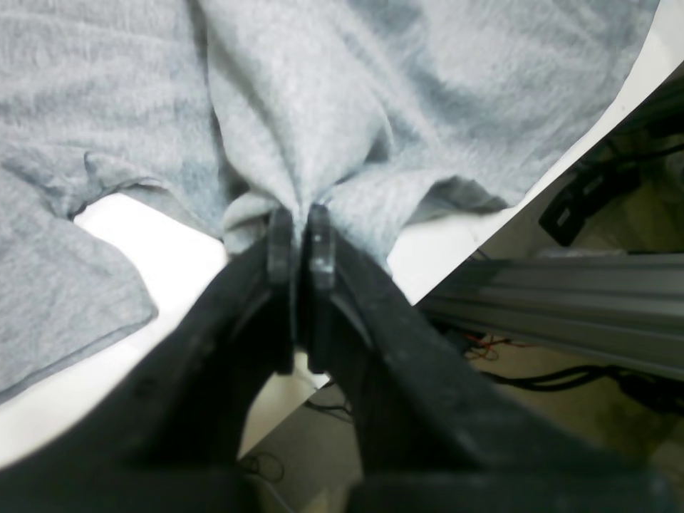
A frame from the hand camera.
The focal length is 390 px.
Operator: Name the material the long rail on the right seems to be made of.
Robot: Metal, probably aluminium.
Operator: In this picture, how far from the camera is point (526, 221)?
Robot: 1.15 metres
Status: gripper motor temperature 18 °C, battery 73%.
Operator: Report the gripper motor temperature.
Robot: The gripper motor temperature is 18 °C.
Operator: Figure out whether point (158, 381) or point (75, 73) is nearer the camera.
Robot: point (158, 381)
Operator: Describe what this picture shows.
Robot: A dark two-fingered gripper pinches a crumpled grey cloth on a white surface, with a metal rail and cables beyond the surface's edge.
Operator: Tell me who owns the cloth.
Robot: Can't tell from the photo.
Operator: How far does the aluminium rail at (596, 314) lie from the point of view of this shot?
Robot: 0.32 metres
